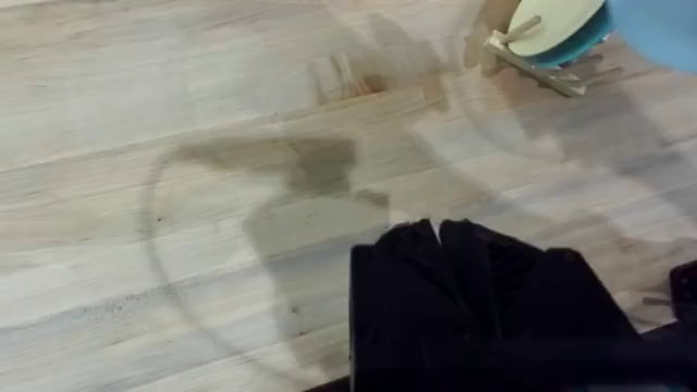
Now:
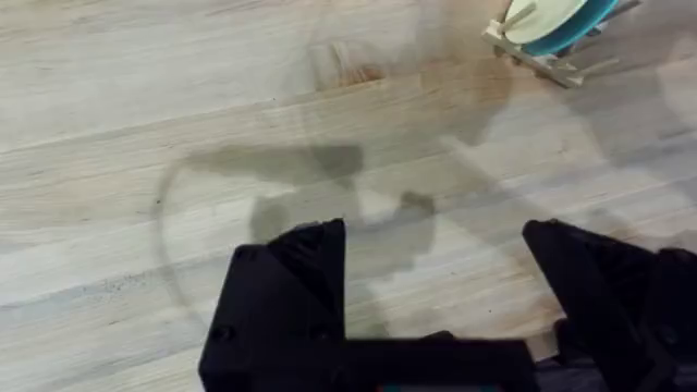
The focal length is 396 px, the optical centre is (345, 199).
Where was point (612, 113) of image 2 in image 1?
[613, 122]
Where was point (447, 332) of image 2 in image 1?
hidden
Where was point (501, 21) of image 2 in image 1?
[504, 31]
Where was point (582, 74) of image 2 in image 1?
[584, 84]
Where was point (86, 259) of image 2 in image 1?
[86, 280]
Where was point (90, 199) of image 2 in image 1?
[90, 219]
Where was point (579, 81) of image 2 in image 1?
[582, 90]
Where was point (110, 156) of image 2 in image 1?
[109, 174]
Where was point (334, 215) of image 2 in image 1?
[338, 229]
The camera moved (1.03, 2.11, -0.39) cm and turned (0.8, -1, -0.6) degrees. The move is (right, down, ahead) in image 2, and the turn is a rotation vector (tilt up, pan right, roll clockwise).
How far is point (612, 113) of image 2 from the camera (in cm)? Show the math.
Same point in image 1: (613, 122)
Lens distortion: small
Without the rotation = (613, 122) rotated by (-0.8, 1, 0.6) degrees = (623, 130)
Disparity in y = 130 − 113 = 17 px
Pixels from centre = 130 − 199 = -69 px
Depth = (focal length × move down − pixels from centre × move ahead) ÷ disparity = (396 × 2.11 − (-69) × (-0.39)) ÷ 17 = (835.56 − 26.91) ÷ 17 = 808.65 ÷ 17 = 47.6 cm
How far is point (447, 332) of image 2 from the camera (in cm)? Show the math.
Same point in image 1: hidden, so can't triangulate
Depth by eye ≈ 45.1 cm
